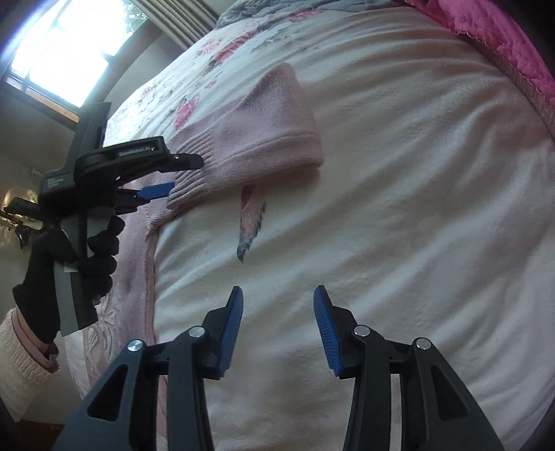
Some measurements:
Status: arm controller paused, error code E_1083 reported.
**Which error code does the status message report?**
E_1083

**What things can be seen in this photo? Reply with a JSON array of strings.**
["white bed sheet", "pale pink garment", "black gripper", "dark glove", "cream knit sleeve", "bright pink quilted fabric"]

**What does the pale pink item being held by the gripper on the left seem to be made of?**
It seems to be made of soft fabric.

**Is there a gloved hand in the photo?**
Yes, there is a hand in a dark glove on the left side.

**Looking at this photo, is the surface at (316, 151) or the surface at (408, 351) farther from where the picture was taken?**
surface at (316, 151)

